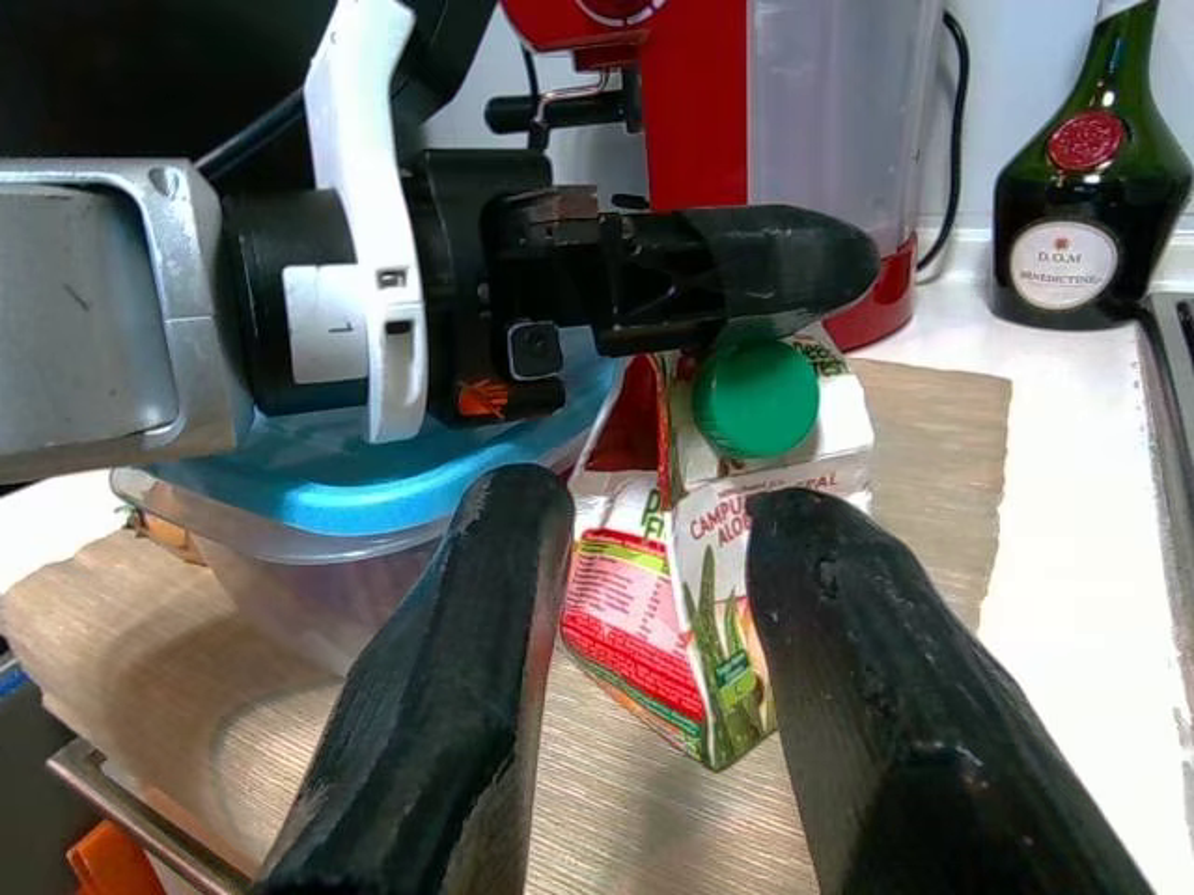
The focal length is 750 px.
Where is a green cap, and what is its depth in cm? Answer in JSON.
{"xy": [756, 396], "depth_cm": 17.7}
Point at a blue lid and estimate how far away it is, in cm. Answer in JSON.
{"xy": [305, 470], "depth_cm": 17.6}
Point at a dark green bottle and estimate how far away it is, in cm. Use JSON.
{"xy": [1092, 196], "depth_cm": 43.9}
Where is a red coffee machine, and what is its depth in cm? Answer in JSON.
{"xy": [777, 101], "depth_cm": 41.4}
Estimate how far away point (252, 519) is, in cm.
17.4
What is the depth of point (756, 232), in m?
0.16
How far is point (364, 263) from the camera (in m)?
0.14
